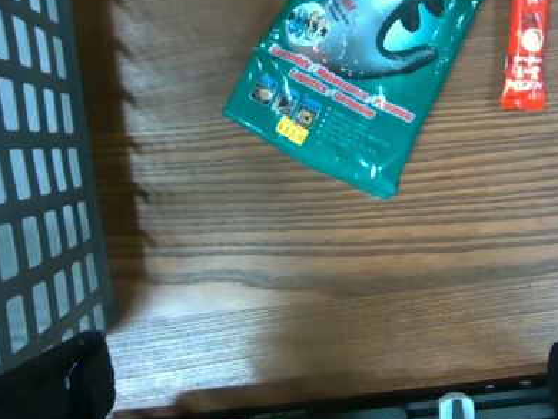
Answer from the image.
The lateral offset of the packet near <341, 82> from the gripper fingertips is 0.3 centimetres to the right.
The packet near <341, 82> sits 33.5 centimetres from the camera.
